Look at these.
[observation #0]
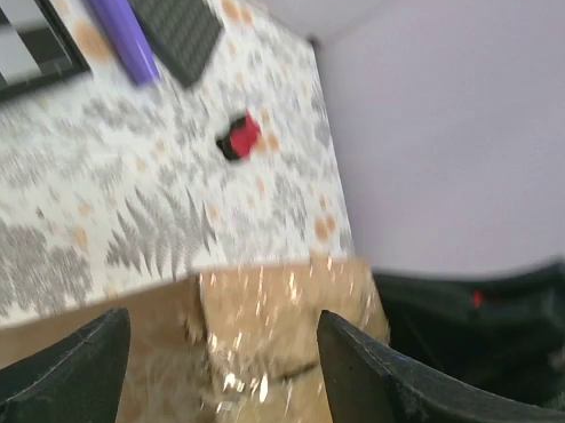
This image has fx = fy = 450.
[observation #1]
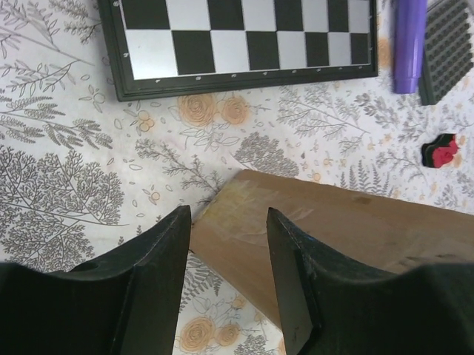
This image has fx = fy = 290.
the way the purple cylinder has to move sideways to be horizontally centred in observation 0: right.
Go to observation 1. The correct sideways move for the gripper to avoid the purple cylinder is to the left.
